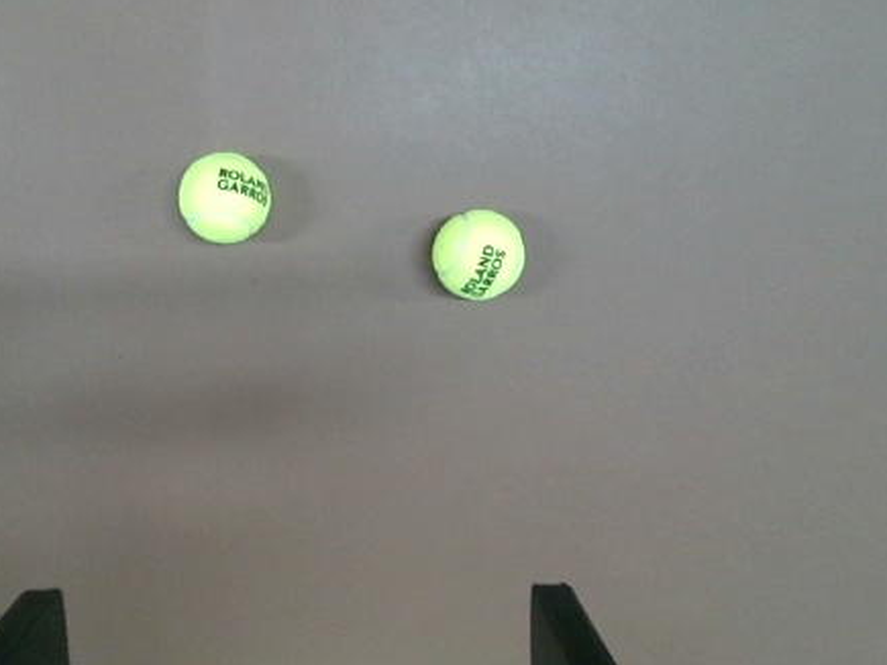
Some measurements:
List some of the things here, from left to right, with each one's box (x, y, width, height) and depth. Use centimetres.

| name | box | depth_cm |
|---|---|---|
| yellow tennis ball | [179, 153, 92, 92] | 56.8 |
| yellow tennis ball | [432, 210, 94, 90] | 57.3 |

